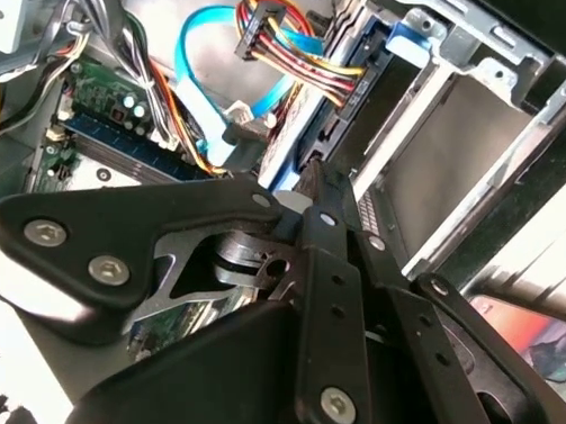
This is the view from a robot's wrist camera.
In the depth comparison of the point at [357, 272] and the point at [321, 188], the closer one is the point at [357, 272].
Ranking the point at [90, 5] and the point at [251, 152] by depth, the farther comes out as the point at [90, 5].
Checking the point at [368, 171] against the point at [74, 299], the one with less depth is the point at [74, 299].
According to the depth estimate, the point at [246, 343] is 3.0 in from the camera.
